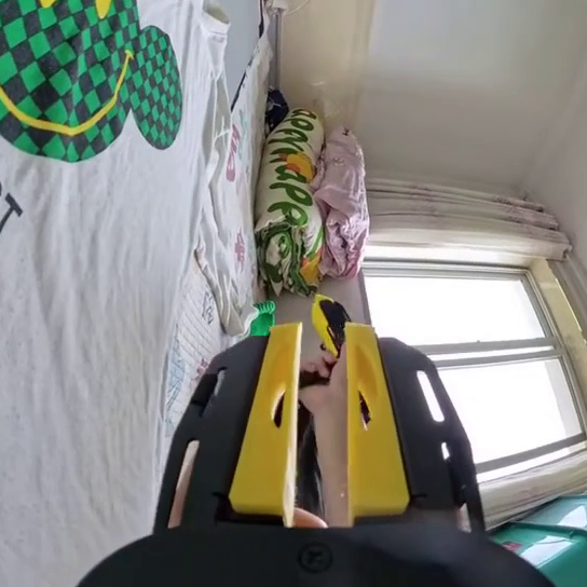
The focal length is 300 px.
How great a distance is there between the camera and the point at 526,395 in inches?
95.12

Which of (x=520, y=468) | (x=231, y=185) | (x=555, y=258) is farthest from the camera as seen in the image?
(x=555, y=258)

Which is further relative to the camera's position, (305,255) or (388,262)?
(388,262)

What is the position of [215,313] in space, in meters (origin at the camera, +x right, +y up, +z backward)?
(-0.221, -0.054, -0.839)

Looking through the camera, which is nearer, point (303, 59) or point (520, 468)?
point (520, 468)

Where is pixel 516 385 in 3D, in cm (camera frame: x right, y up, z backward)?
(229.5, -92.2, -248.7)

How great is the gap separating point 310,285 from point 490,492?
6.649ft

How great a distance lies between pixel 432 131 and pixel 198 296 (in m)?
3.60

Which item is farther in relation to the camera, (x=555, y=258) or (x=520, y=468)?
(x=555, y=258)

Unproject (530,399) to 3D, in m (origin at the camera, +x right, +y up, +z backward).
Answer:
(2.436, -1.062, -2.382)

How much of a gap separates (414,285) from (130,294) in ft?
10.75

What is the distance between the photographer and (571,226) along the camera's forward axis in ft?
9.21

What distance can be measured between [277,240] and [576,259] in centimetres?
377.9

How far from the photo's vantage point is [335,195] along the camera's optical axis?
6.687 feet

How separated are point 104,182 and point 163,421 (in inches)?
13.83

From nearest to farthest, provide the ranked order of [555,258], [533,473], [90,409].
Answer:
[90,409] < [533,473] < [555,258]

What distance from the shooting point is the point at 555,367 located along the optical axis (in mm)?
2608

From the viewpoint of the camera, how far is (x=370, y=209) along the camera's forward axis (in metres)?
3.05

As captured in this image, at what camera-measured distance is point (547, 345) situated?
272.7 centimetres

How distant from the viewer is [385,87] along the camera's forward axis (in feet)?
9.03

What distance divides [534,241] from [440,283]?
52.46 inches

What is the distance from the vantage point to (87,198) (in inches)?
9.81

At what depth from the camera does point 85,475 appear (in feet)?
0.68
